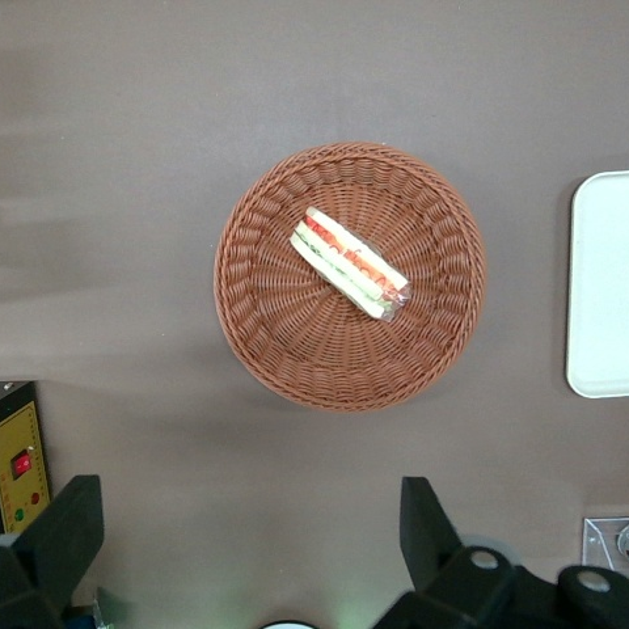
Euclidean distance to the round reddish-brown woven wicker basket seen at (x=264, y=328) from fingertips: 17.3 in
